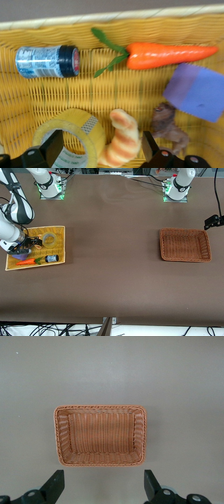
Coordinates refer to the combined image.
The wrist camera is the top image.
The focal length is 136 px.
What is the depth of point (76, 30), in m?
0.173
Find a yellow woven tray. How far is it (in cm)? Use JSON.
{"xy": [104, 105], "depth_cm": 24.7}
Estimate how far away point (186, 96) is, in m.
0.176
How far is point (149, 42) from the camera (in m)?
0.199
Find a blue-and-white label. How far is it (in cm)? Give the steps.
Location: (47, 61)
Edge pixels: (15, 62), (58, 61)
Span in pixels = sqrt((58 - 15)**2 + (62 - 61)**2) = 43 px
Real span ~ 5.8 cm
Distance from the camera = focal length * real span / span in pixels = 136 * 5.8 / 43 = 18.3 cm
